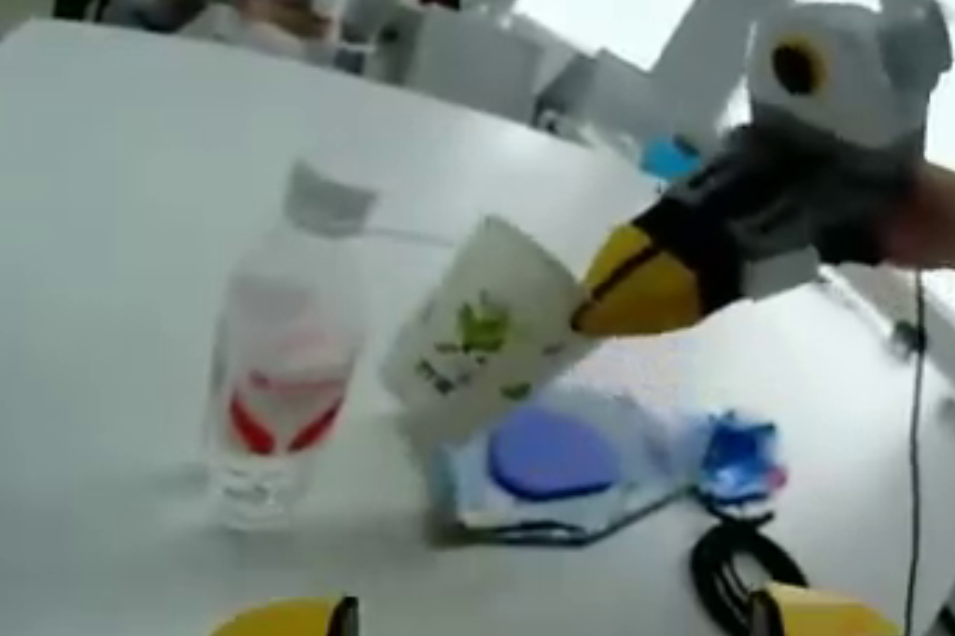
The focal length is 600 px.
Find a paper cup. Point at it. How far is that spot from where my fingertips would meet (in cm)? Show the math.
Where the fingertips would meet: at (528, 577), depth ≈ 12.4 cm
Paper cup: at (491, 340), depth ≈ 22.3 cm
Ahead = object depth - fingertip depth = 22.3 - 12.4 = 9.9 cm
Right of the fingertips ≈ -1.6 cm
Down from the fingertips ≈ -5.3 cm
Straight-line distance = √(ahead² + right² + down²) = √(9.9² + (-1.6)² + (-5.3)²) = 11.3 cm
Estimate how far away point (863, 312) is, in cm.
157.3
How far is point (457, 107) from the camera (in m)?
1.10
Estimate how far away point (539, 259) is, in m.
0.22
